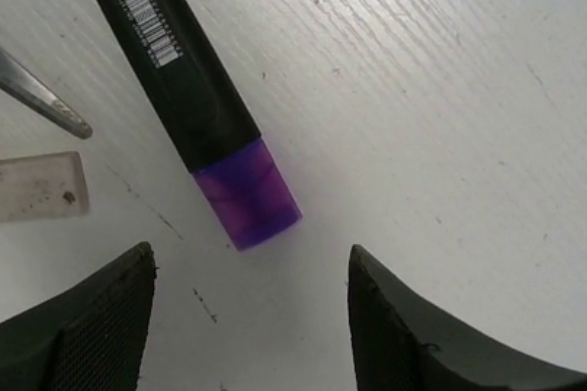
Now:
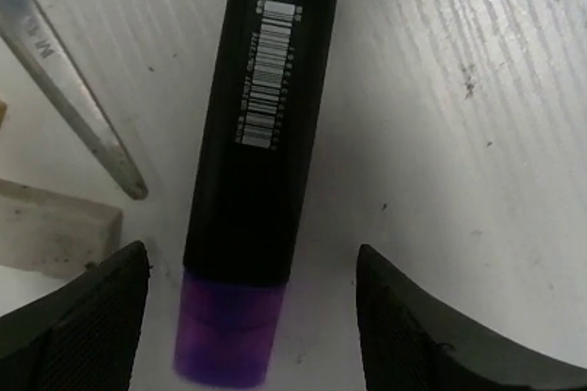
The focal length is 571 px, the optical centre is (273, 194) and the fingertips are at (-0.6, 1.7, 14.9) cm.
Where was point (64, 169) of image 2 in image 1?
[24, 136]
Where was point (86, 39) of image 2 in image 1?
[7, 30]
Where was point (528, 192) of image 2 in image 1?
[358, 26]
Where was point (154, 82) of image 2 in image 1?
[67, 44]
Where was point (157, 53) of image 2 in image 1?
[61, 22]
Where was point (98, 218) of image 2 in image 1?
[60, 157]
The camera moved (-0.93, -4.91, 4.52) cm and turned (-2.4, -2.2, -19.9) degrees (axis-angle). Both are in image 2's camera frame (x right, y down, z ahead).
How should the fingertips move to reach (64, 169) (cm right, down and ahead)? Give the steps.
Same point in image 1: (24, 136)
Lens distortion: small
Without the rotation = (24, 136) rotated by (2.4, 2.2, 19.9) degrees = (86, 36)
Parallax in y = 36 - 169 = -133 px
Pixels from centre = 36 - 194 = -158 px
Depth = (focal length * move down - pixels from centre * move ahead) / parallax = (571 * (-4.91) - (-158) * 4.52) / (-133) = (-2803.61 - (-714.16)) / (-133) = -2089.45 / (-133) = 15.7 cm
Right of the camera = (x - centre x) * depth / focal length = (64 - 273) * 15.7 / 571 = -5.7 cm
Down from the camera = (y - centre y) * depth / focal length = (169 - 194) * 15.7 / 571 = -0.7 cm
From the fingertips = (right, down, depth) - fingertips = (-5.7, -0.7, 15.7) - (-0.6, 1.7, 14.9) = (-5.1, -2.4, 0.8) cm
Between the fingers? no
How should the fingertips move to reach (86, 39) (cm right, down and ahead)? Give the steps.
Same point in image 1: (7, 30)
Lens distortion: small
Without the rotation = (7, 30) rotated by (2.4, 2.2, 19.9) degrees = (104, -71)
Parallax in y = -71 - 39 = -110 px
Pixels from centre = -71 - 194 = -265 px
Depth = (focal length * move down - pixels from centre * move ahead) / parallax = (571 * (-4.91) - (-265) * 4.52) / (-110) = (-2803.61 - (-1197.8)) / (-110) = -1605.81 / (-110) = 14.6 cm
Right of the camera = (x - centre x) * depth / focal length = (86 - 273) * 14.6 / 571 = -4.8 cm
Down from the camera = (y - centre y) * depth / focal length = (39 - 194) * 14.6 / 571 = -4.0 cm
From the fingertips = (right, down, depth) - fingertips = (-4.8, -4.0, 14.6) - (-0.6, 1.7, 14.9) = (-4.2, -5.7, -0.3) cm
Between the fingers? no
